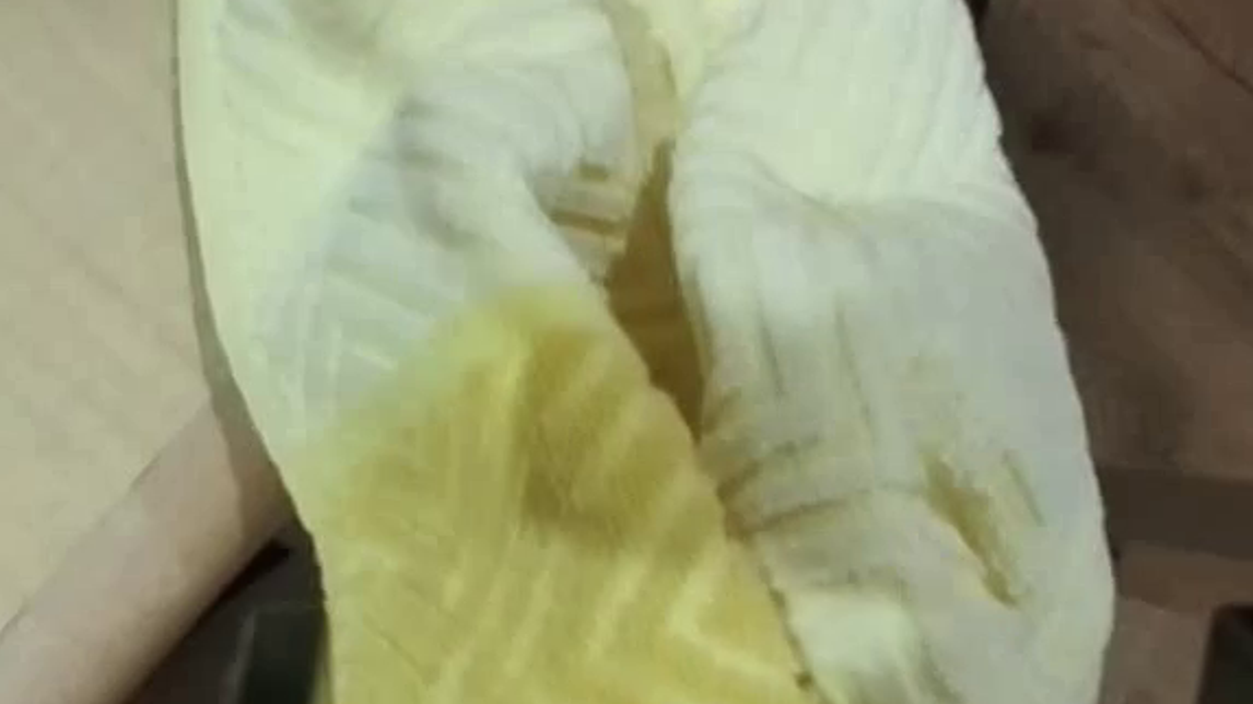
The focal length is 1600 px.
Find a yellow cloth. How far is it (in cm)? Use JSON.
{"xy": [652, 615], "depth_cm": 23.3}
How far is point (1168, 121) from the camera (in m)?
1.143
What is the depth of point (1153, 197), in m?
1.146
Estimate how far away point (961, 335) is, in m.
0.259
